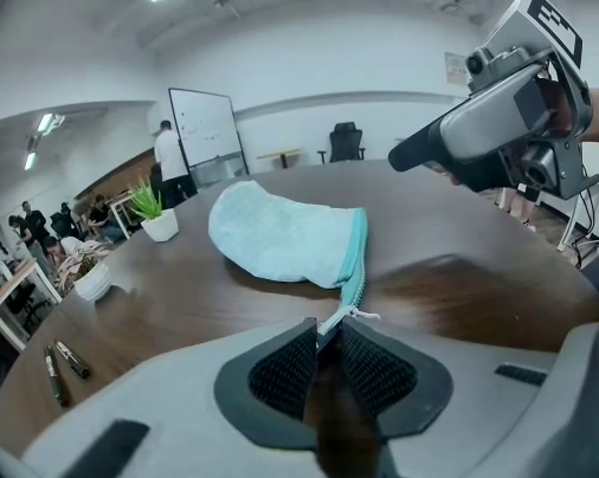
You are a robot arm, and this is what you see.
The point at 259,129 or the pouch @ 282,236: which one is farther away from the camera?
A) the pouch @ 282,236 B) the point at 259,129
B
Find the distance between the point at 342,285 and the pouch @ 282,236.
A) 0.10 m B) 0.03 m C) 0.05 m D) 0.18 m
A
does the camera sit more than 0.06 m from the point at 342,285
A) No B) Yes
B
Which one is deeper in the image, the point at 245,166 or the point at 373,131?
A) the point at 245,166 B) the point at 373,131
A
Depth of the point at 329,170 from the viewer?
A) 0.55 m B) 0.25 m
A
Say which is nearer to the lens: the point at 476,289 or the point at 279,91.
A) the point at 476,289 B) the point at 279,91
A
